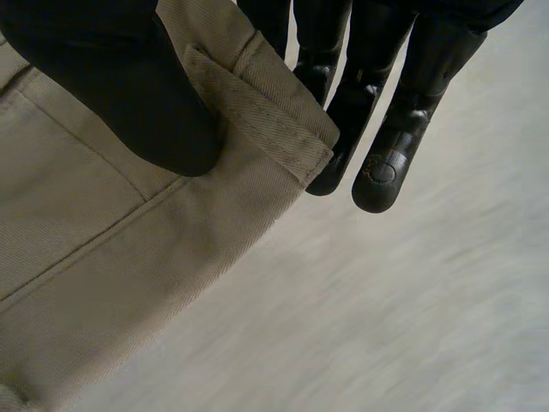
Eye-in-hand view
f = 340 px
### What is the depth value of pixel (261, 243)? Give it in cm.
I'd say 54.7 cm.

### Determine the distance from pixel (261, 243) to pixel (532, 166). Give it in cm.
Straight line: 53.4 cm.

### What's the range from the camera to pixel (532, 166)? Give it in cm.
Somewhere near 63.3 cm.

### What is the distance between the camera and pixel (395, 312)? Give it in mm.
Close to 554 mm.

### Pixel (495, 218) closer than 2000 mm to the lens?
Yes

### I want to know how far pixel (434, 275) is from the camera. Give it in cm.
Its depth is about 57.5 cm.

